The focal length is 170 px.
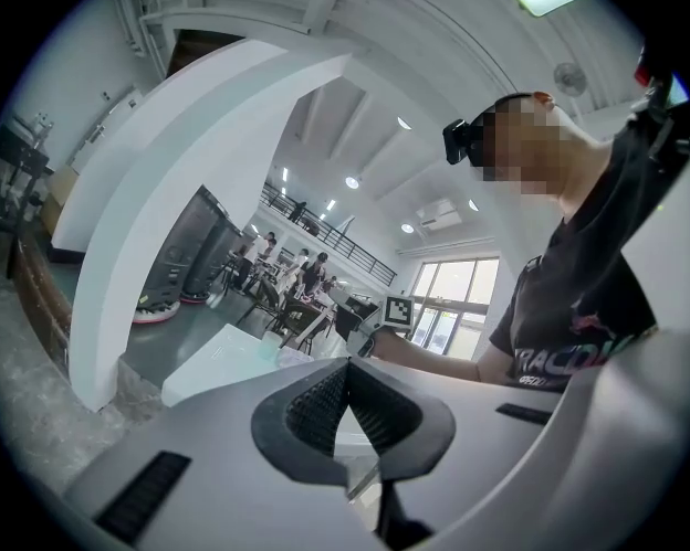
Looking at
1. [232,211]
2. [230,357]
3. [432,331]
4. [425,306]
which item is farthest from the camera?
[425,306]

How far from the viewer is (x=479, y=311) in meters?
3.75

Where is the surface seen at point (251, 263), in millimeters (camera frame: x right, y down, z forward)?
(-2131, -274, 3522)

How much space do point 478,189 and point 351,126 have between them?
4256mm

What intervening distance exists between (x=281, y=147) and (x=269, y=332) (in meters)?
7.94

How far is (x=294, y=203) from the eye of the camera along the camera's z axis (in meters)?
6.32

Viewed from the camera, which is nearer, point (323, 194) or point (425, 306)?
point (425, 306)

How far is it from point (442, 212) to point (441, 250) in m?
1.54

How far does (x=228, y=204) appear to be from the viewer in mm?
2214

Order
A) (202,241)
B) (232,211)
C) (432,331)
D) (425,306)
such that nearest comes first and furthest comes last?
(202,241) < (232,211) < (432,331) < (425,306)

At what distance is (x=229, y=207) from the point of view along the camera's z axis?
7.541ft

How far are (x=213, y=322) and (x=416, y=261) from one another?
22.678 ft

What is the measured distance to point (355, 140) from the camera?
4.86 meters

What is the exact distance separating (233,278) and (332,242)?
167.95 inches

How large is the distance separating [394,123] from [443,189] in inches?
100.50

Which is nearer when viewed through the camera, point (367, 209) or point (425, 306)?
point (425, 306)

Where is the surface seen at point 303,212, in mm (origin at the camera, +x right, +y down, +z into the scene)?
(-1680, -2553, 6408)

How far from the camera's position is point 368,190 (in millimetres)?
6606

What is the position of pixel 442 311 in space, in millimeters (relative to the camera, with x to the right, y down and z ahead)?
(3159, 1191, 4894)

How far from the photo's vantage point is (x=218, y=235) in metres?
1.50

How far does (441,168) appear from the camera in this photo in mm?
3983

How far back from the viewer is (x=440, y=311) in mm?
4970

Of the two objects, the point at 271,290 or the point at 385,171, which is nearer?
the point at 271,290
